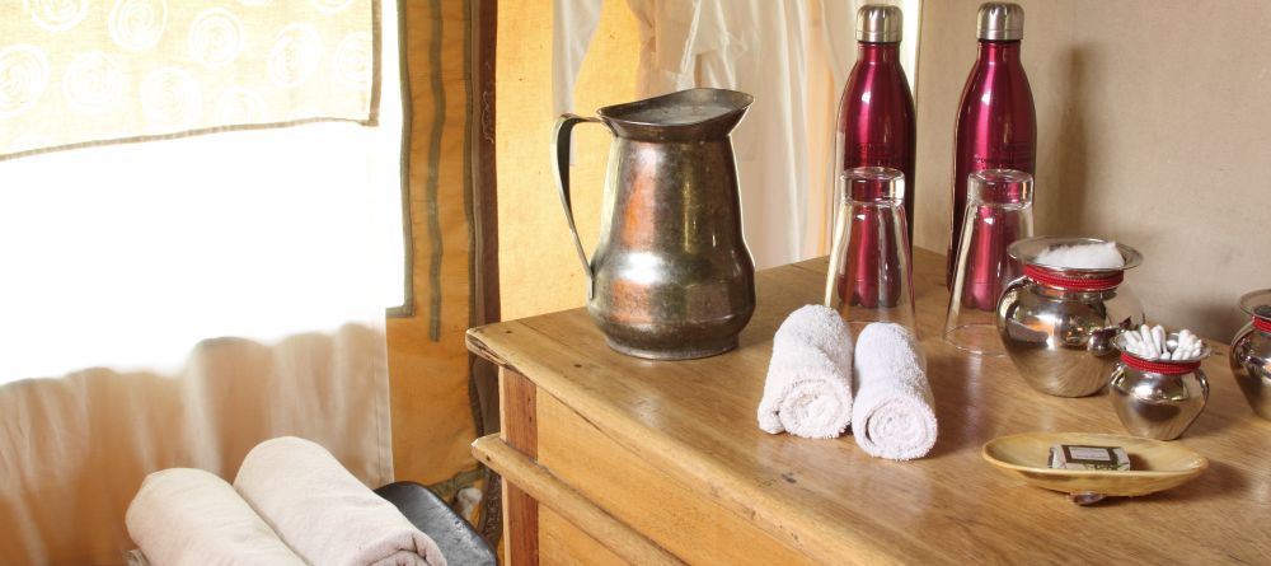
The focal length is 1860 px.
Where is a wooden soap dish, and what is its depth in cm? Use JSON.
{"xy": [1094, 483], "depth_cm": 118.2}
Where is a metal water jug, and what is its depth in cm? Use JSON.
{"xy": [666, 227], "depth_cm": 138.5}
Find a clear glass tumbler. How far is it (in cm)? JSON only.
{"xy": [988, 256], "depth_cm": 147.6}
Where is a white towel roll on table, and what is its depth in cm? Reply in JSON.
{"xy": [891, 394], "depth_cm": 125.1}
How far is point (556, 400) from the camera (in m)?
1.424
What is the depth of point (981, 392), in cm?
136.6
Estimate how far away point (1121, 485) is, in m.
1.180
